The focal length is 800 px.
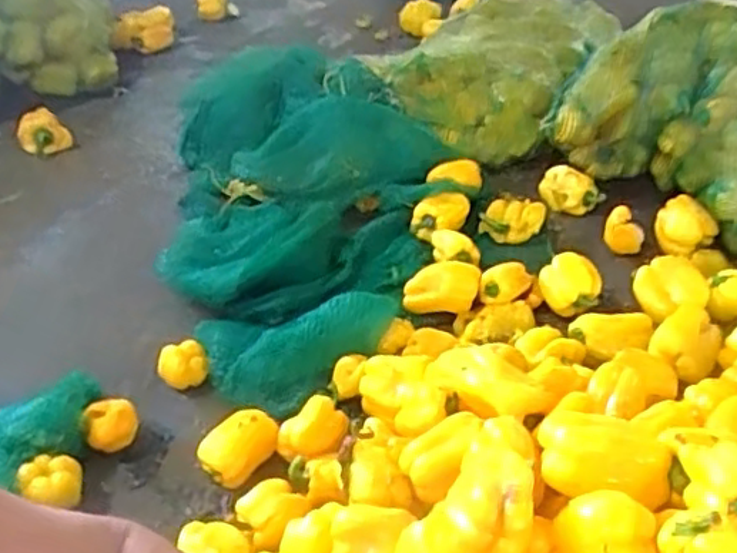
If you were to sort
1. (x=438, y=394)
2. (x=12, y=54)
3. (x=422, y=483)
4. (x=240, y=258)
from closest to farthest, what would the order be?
(x=422, y=483), (x=438, y=394), (x=240, y=258), (x=12, y=54)

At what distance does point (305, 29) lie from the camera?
92.77 inches

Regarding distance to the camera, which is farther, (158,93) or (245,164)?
(158,93)

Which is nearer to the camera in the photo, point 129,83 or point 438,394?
point 438,394

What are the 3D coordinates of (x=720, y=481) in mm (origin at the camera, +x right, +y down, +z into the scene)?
(311, 181, 673)

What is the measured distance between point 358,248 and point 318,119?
30.8 centimetres

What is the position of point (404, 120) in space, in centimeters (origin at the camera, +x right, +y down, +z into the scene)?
(7.0, -29.7, 151.6)

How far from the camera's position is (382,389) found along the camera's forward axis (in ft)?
3.361

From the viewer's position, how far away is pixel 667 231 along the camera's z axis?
4.195 ft

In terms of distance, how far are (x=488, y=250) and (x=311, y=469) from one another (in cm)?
56.3

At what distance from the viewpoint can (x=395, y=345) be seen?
1.084 meters

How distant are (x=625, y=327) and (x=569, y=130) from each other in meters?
0.402

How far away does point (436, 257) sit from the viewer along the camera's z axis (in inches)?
51.14

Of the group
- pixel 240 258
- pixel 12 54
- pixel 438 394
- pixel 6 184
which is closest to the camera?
pixel 438 394

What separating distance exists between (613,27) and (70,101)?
129.1 centimetres

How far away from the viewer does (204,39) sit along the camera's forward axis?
220.9cm

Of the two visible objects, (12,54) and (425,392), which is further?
(12,54)

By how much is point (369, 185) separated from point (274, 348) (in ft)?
1.417

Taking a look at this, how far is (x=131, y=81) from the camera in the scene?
1.947 meters

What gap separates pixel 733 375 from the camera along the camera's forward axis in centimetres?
99.9

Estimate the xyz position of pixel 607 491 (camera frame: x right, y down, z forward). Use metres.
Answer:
(0.211, 0.189, 0.683)

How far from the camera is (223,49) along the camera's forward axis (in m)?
2.121

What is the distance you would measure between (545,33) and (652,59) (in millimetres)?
491
